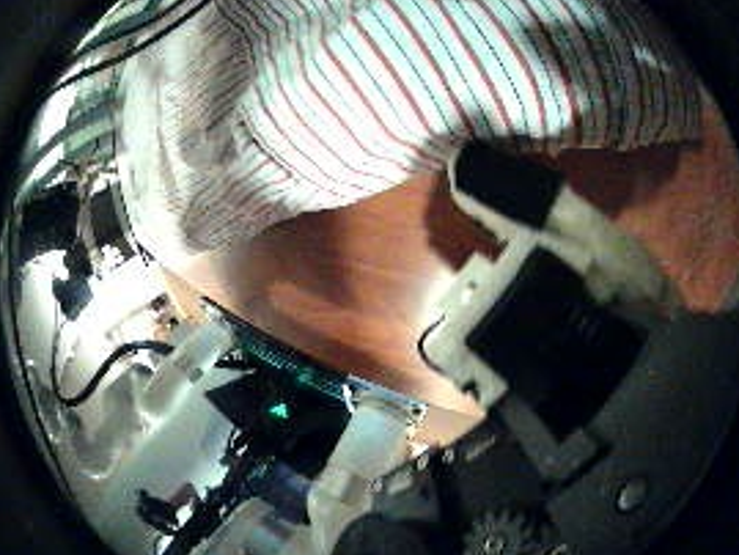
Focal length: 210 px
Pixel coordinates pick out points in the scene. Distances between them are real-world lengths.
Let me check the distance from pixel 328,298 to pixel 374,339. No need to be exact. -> ~4cm
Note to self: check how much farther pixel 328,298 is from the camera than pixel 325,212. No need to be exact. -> ~4cm
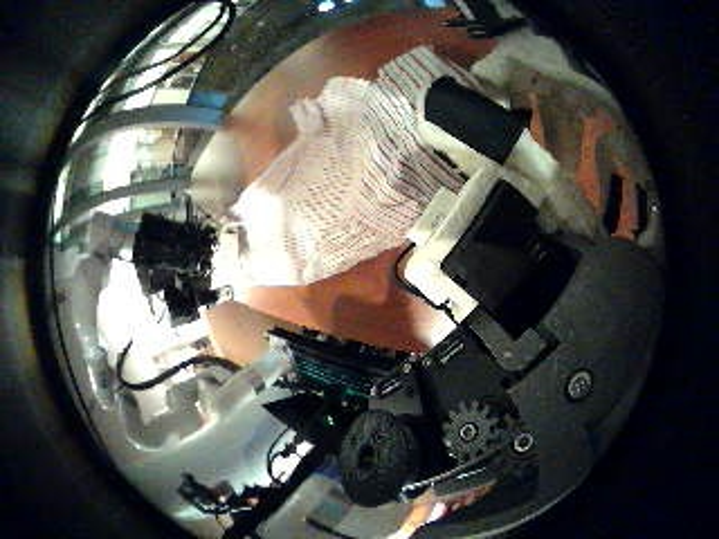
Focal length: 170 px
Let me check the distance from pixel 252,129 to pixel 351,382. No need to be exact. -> ~70cm
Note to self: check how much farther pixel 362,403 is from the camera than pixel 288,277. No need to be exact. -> ~10cm
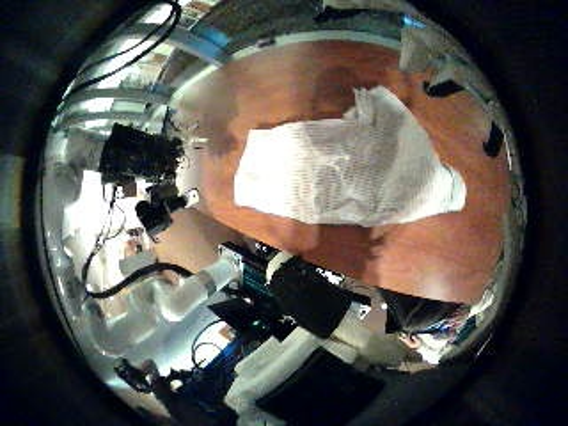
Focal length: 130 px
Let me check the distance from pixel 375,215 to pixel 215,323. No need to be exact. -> ~96cm
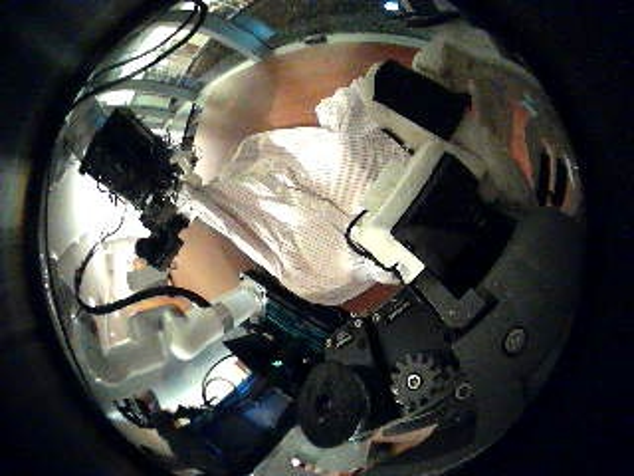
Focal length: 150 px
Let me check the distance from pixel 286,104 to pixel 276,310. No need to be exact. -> ~60cm
